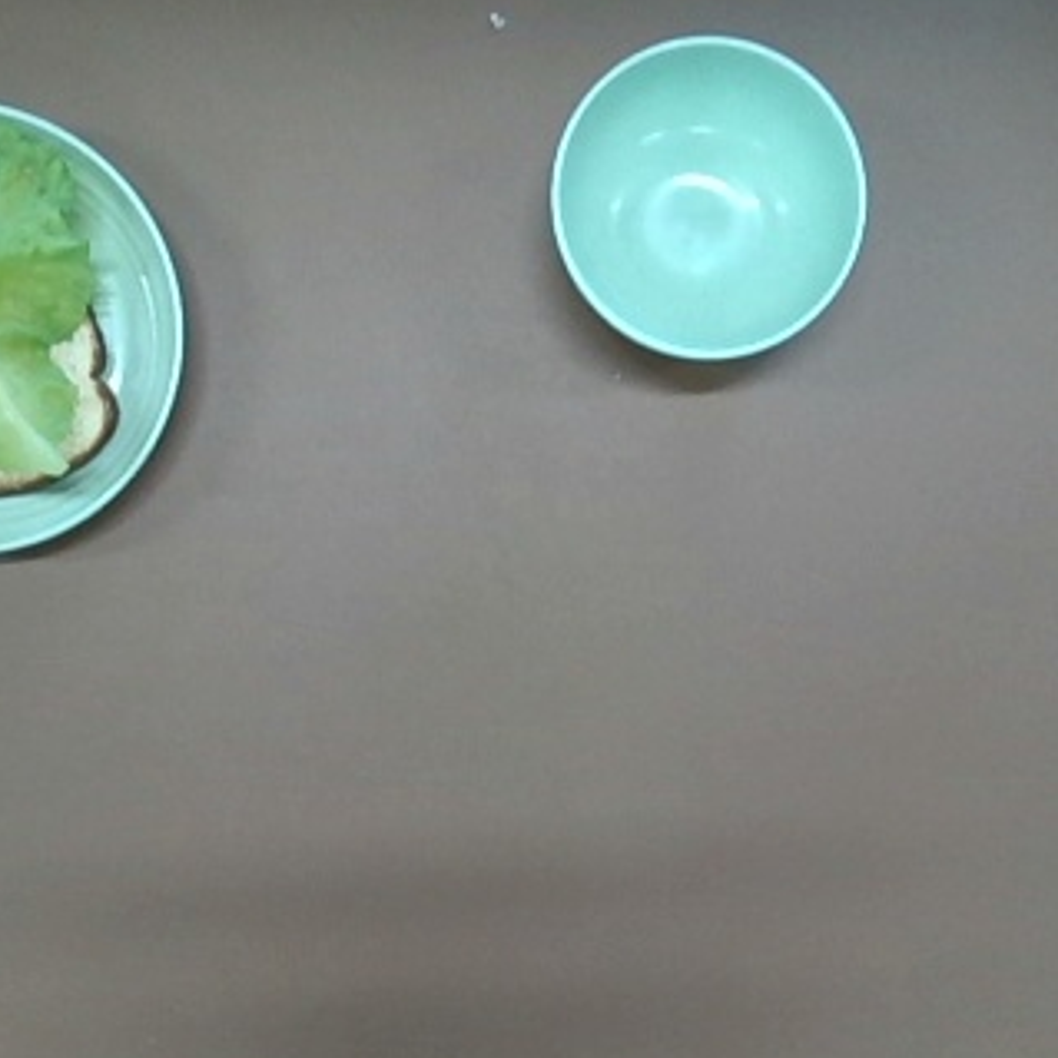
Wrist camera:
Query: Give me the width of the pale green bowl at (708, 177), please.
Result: 13.5 cm
